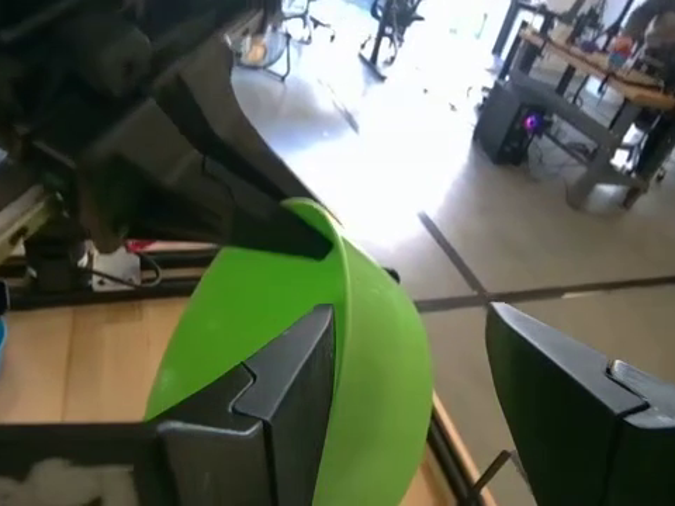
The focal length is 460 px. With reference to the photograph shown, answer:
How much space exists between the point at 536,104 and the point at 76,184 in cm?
368.2

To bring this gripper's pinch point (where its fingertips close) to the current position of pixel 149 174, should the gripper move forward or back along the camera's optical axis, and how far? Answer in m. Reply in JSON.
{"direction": "forward", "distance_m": 0.033}

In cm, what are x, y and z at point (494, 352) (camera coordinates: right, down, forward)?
(3.5, 2.2, 10.0)

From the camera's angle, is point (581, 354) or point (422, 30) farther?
point (422, 30)

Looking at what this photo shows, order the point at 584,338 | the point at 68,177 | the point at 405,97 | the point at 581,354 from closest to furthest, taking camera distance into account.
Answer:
the point at 581,354 → the point at 68,177 → the point at 584,338 → the point at 405,97

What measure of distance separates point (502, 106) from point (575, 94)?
63.4cm

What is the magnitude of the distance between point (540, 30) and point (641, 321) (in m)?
2.360

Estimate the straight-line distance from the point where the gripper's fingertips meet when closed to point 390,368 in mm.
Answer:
24

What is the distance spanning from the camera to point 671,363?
203.0 cm

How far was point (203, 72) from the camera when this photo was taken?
0.153 meters

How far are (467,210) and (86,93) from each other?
2.796 meters

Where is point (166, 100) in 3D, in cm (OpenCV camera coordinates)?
(-5.3, -4.8, 14.9)

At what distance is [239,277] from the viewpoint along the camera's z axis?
7.50 inches

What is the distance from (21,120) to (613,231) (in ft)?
11.553

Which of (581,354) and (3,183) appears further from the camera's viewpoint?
(3,183)

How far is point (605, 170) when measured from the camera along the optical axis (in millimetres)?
3143

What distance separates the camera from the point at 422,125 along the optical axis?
3752 millimetres

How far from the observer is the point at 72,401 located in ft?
1.543

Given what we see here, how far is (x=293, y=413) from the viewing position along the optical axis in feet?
0.227

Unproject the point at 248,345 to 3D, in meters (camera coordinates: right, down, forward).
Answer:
(-0.034, 0.036, 0.184)

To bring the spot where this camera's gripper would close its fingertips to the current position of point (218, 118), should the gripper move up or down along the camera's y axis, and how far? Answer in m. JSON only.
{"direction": "up", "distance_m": 0.063}

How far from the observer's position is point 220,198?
15.0 centimetres

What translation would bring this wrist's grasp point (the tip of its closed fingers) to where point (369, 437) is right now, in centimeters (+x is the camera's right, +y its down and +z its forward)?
(-1.2, 2.9, 0.9)

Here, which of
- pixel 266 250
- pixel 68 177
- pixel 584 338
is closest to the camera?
pixel 68 177

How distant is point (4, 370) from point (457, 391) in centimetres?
143.4

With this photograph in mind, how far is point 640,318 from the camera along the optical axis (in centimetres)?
226.6

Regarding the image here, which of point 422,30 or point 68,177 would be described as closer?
point 68,177
